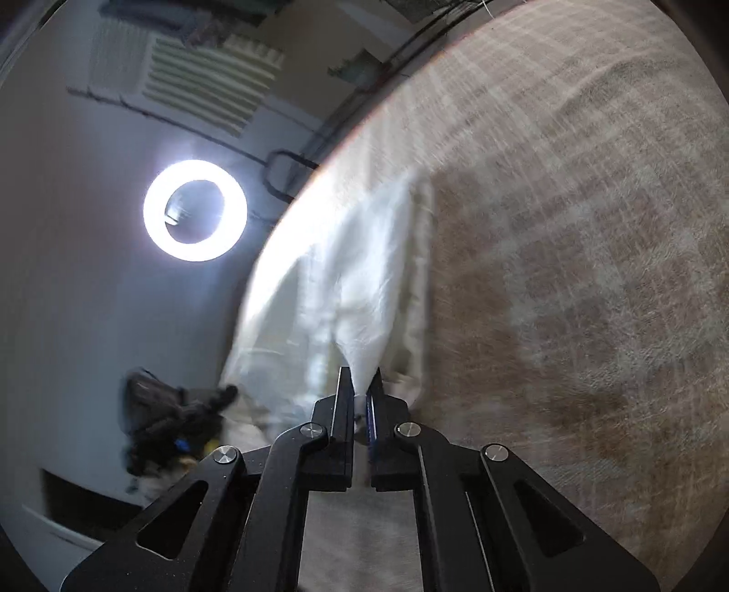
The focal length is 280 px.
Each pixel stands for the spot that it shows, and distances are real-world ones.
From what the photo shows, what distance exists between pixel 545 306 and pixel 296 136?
1.500 metres

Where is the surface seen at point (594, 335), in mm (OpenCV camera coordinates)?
(101, 15, 89)

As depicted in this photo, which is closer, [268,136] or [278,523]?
[278,523]

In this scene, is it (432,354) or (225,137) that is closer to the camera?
(432,354)

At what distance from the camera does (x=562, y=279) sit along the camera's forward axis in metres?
0.108

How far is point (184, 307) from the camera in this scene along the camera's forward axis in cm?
212.4

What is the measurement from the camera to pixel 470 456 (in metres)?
0.067

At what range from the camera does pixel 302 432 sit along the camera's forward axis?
7.6 cm

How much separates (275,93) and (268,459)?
57.71 inches

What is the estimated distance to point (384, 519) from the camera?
0.466 feet

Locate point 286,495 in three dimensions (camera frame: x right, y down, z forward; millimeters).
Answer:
(-17, 45, 52)

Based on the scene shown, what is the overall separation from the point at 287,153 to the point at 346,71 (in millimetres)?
551

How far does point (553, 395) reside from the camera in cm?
9.7

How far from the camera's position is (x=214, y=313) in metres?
2.293

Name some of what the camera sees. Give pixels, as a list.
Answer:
- ring light (195, 210)

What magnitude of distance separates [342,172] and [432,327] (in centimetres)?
32.3

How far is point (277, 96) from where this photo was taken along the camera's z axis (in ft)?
3.431

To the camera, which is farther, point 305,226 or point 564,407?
point 305,226
